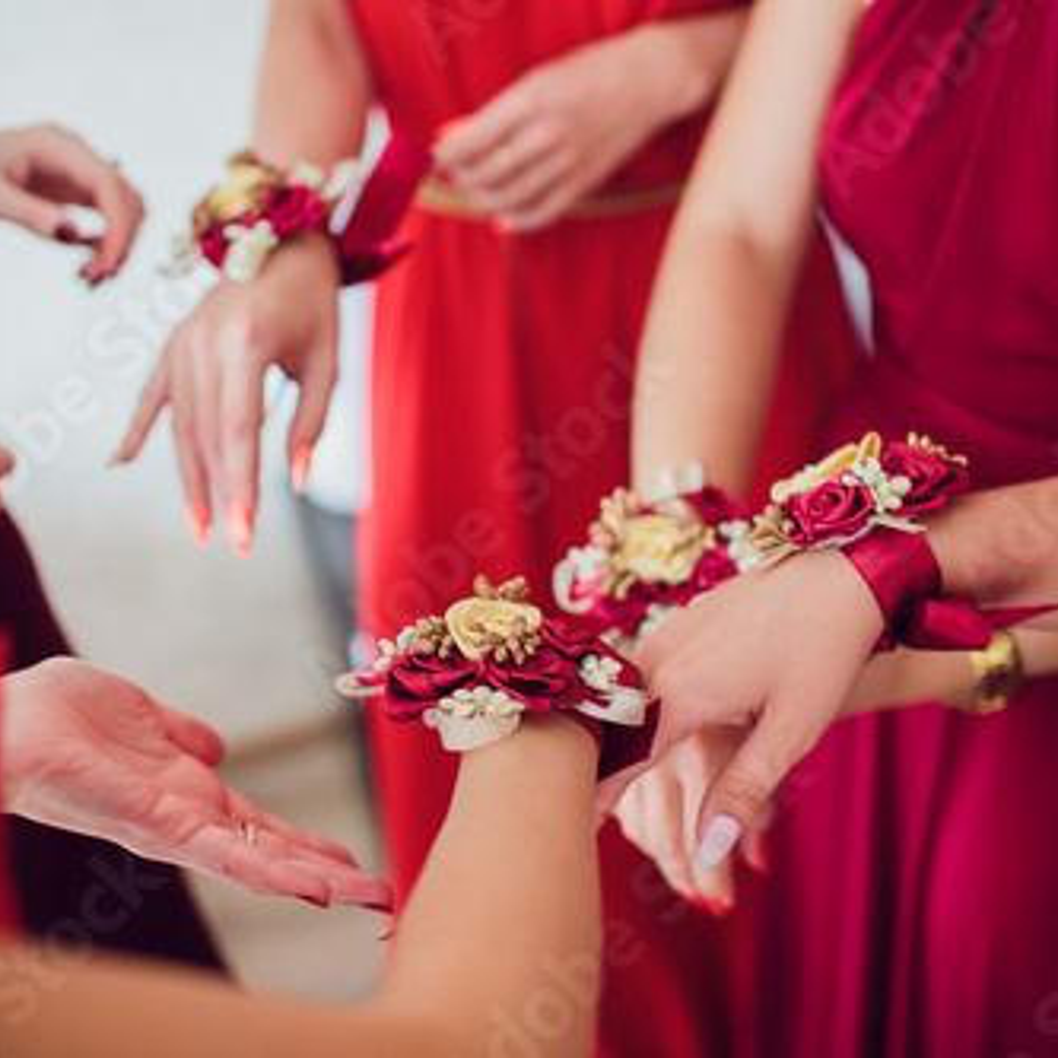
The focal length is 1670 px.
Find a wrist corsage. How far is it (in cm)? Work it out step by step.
Location: (506, 678)
Edge pixels: (341, 678), (649, 700)
Apparent span = sqrt((649 - 341)^2 + (700 - 678)^2) = 309 px
True span ≈ 12.0 cm
Depth = focal length * true span / apparent span = 1670 * 12.0 / 309 = 64.9 cm
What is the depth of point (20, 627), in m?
0.838
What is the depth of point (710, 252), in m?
0.911
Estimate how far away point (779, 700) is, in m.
0.688
